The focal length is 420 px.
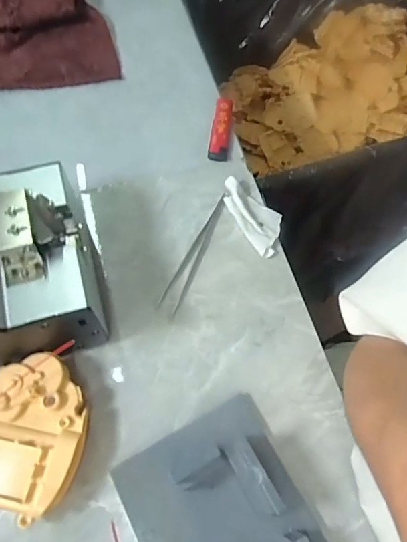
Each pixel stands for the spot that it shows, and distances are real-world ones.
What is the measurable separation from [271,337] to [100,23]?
42.6cm

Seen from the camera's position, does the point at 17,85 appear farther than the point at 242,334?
Yes

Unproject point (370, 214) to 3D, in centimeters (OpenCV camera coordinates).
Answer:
(29.1, -9.9, 72.3)

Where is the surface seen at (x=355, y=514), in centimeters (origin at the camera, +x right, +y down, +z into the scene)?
(10.0, 16.0, 27.6)

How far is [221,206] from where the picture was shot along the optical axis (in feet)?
1.328

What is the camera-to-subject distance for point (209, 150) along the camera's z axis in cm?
42.6

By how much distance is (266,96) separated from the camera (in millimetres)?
805

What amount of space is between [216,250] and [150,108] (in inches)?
7.47

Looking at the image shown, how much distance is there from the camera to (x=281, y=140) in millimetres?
785

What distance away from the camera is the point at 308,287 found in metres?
0.935

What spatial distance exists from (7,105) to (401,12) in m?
0.697

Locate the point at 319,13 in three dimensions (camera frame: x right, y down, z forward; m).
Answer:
(0.223, -0.496, 0.797)

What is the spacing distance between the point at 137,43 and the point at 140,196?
8.57 inches

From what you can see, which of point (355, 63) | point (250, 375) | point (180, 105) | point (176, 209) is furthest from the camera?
point (355, 63)

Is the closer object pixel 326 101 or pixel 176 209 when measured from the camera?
pixel 176 209

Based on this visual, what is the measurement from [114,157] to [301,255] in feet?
1.632

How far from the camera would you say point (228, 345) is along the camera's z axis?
346 mm

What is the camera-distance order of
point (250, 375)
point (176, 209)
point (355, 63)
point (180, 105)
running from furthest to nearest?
point (355, 63), point (180, 105), point (176, 209), point (250, 375)

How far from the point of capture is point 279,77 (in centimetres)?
79.3

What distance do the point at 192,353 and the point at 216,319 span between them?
3.5 cm

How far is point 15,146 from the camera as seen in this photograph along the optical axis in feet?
1.419

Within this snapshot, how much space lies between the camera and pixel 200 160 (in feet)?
1.403
